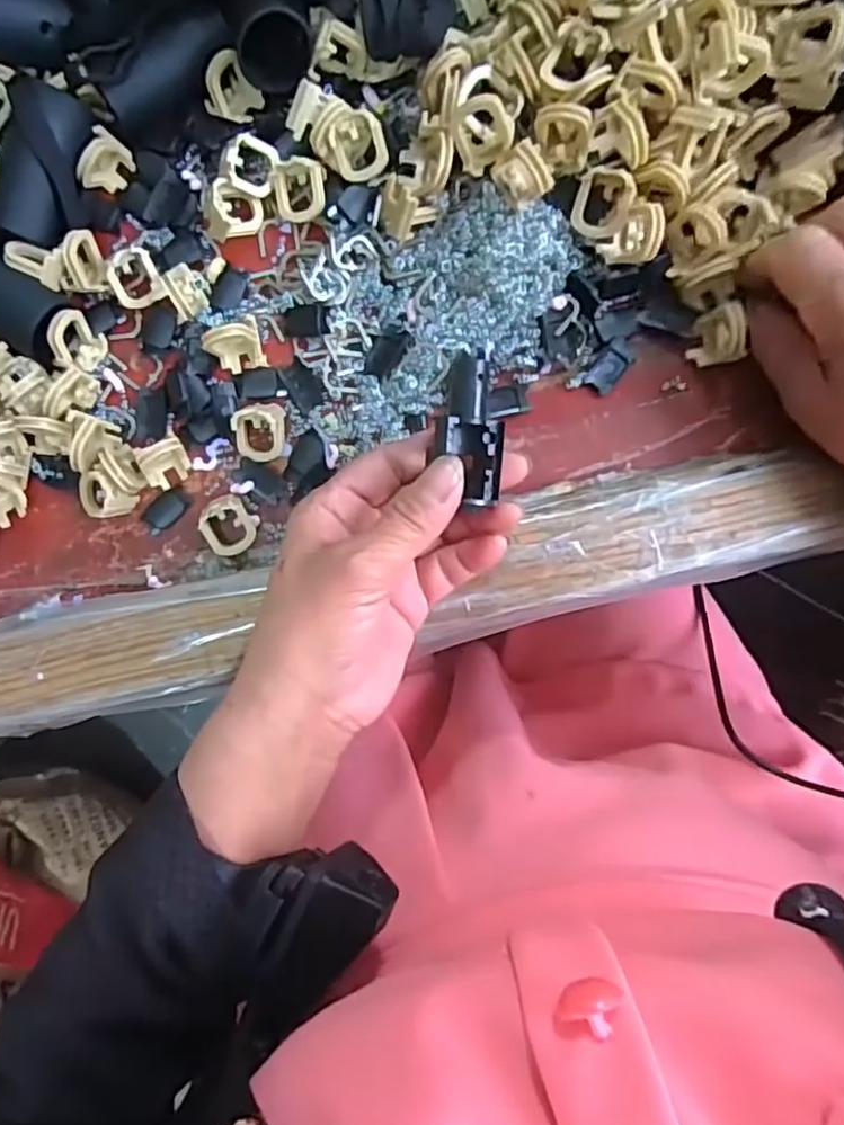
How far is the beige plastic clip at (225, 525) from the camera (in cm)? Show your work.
Endpoints: (208, 503), (248, 549)
True span ≈ 2.7 cm
Apparent span = √((248 − 208)² + (549 − 503)²) = 61 px
Focal length ≈ 700 px
Depth = focal length × true span / apparent span = 700 × 2.7 / 61 = 31.0 cm
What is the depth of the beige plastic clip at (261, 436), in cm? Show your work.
Endpoints: (258, 403), (258, 462)
True span ≈ 2.6 cm
Apparent span = 462 − 403 = 59 px
Depth = focal length × true span / apparent span = 700 × 2.6 / 59 = 30.8 cm
